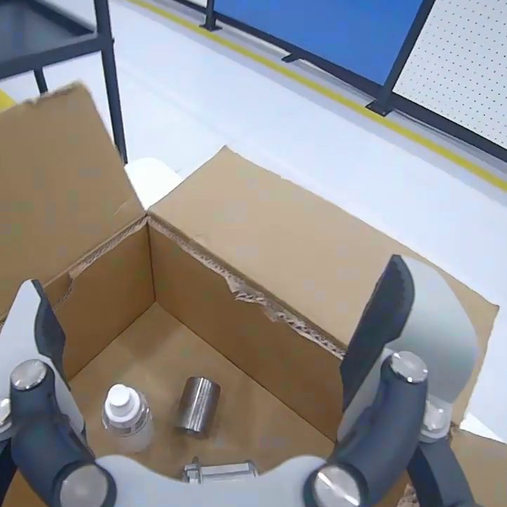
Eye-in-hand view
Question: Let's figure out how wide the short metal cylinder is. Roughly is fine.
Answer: 37 mm

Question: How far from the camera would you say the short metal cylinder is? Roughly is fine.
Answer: 332 mm

